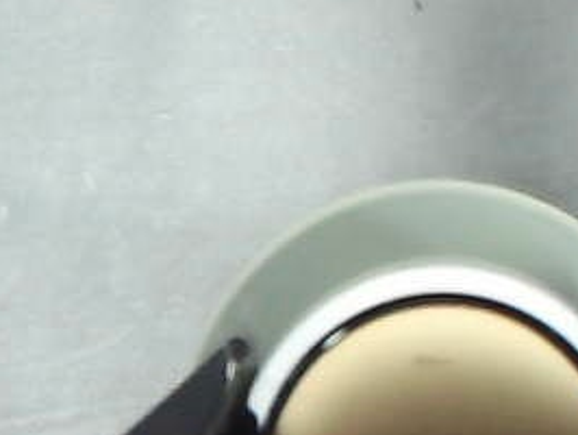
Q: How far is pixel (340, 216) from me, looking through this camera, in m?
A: roughly 0.136 m
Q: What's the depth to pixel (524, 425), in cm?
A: roughly 10.3 cm
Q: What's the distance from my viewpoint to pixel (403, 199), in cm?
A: roughly 13.4 cm
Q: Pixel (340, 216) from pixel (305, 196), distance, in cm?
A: roughly 27.8 cm
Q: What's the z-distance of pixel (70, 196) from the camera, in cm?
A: roughly 42.8 cm
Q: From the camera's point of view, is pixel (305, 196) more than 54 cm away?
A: no
